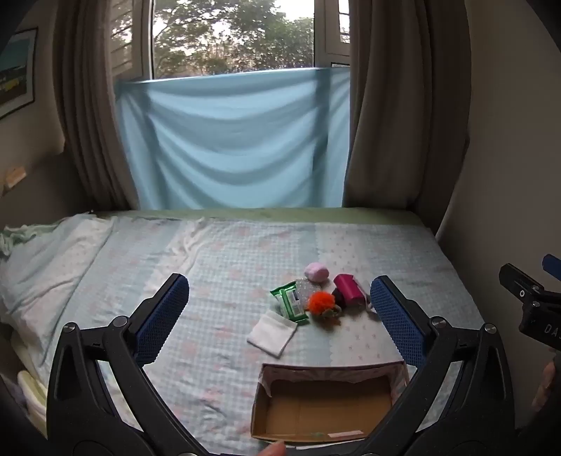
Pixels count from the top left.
what is distance of the spot at pixel x=305, y=134 to the camera
100.7cm
Tell me the distance between the camera and the spot at pixel x=311, y=312.
56.6cm
For this image, determine the depth of the spot at pixel x=360, y=175.
90.6cm
